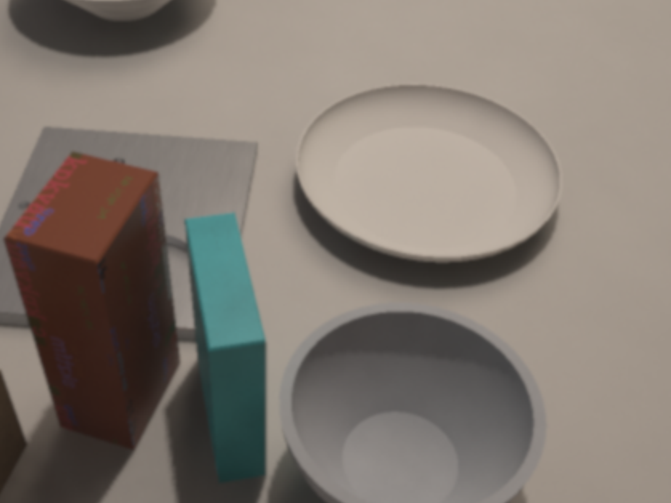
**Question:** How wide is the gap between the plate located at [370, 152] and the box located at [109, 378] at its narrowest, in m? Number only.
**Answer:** 0.11

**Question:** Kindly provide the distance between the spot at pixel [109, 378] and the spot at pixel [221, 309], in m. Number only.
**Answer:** 0.06

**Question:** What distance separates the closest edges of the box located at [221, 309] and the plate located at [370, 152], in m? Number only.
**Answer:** 0.08

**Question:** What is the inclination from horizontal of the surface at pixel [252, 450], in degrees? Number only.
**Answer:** 90

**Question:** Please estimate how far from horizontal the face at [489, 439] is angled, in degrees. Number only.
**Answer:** 55

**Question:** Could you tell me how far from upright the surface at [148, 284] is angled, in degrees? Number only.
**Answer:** 0

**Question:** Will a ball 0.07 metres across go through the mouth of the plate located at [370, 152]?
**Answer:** yes

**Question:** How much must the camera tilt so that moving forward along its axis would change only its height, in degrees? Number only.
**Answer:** 44

